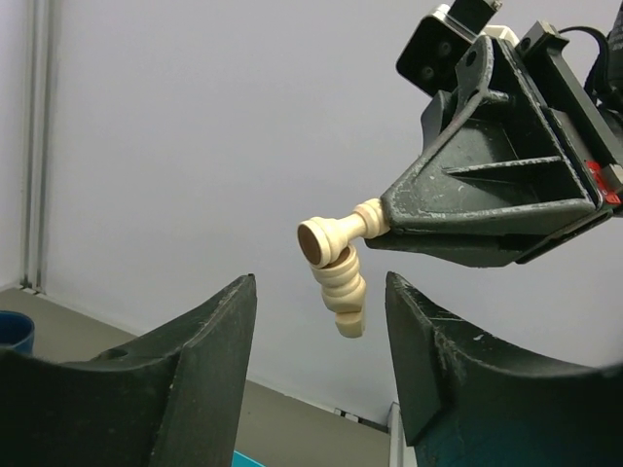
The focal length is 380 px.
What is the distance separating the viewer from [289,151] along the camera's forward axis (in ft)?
1.884

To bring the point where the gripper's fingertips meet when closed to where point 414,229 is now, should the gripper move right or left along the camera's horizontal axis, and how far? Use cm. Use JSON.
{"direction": "right", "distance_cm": 3.3}

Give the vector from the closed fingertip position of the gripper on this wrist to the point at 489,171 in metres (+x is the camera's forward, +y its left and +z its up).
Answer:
(0.001, -0.068, 0.044)

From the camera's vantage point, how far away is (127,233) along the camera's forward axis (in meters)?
0.668

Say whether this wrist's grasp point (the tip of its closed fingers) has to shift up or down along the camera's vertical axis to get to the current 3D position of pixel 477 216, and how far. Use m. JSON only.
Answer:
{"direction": "up", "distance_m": 0.026}

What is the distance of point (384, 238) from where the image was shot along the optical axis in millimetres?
138

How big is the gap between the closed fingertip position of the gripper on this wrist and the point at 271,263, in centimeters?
48.0

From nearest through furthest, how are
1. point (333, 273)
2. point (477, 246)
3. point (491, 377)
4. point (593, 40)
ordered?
point (491, 377) < point (333, 273) < point (477, 246) < point (593, 40)

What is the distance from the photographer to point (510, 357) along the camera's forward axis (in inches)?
2.72

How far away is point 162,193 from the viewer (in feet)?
2.082

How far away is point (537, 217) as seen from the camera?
0.460 ft

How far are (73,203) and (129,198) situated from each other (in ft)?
0.394

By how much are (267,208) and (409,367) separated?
51.3 cm

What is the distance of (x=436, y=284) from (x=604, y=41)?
41.1 cm

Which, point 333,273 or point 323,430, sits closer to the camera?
point 333,273

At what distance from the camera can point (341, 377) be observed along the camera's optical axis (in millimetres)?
649

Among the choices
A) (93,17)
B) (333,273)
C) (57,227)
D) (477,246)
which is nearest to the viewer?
(333,273)

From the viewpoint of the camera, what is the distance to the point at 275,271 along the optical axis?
2.049 feet

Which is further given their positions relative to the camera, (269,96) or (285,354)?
(285,354)

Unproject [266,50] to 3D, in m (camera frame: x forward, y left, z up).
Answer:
(0.548, 0.073, 0.267)

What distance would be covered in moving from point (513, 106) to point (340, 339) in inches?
20.42

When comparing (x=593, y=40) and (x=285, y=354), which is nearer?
(x=593, y=40)

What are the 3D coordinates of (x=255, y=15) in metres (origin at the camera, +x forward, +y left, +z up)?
(0.540, 0.087, 0.314)

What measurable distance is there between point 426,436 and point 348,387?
1.977 feet

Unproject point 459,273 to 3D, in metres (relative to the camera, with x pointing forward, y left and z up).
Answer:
(0.566, -0.214, -0.059)

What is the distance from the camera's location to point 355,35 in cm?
52.0

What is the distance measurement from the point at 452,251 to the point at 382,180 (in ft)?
1.352
